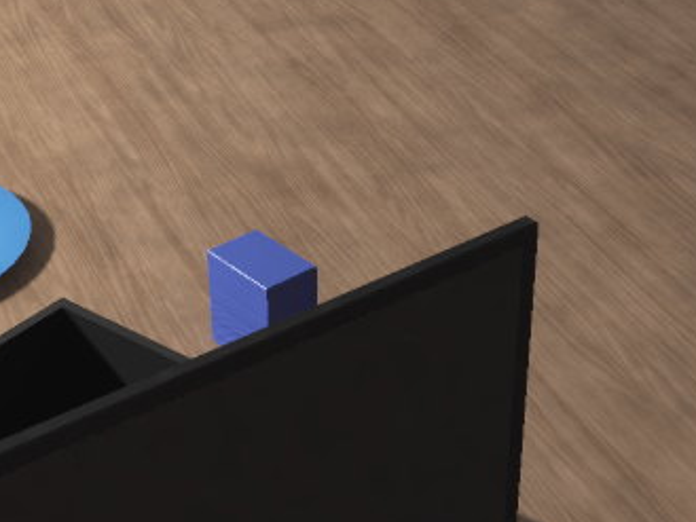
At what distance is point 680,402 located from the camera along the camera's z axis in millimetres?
1366

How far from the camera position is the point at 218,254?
1.390m

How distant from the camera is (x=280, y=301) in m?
1.361

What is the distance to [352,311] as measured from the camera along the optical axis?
64.6 cm

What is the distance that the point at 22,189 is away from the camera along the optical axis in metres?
1.676

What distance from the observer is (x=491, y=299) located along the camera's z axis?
27.41 inches

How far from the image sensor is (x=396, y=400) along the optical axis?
2.250 ft

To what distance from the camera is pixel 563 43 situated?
6.430 feet
